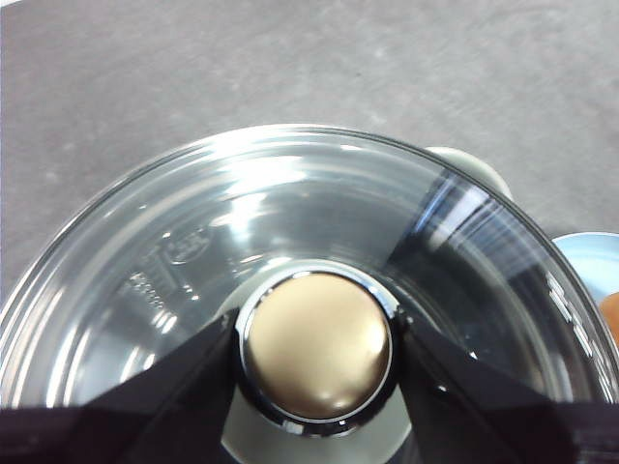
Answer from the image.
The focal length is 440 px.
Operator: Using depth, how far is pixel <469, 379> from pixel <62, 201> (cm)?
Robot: 36.7
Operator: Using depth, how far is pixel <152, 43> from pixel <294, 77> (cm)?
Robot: 15.0
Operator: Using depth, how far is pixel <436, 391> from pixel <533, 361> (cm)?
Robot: 9.3
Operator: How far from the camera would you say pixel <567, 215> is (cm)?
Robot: 38.4
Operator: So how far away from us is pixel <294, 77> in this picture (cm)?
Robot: 43.9
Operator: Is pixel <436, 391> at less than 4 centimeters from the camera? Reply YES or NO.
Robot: NO
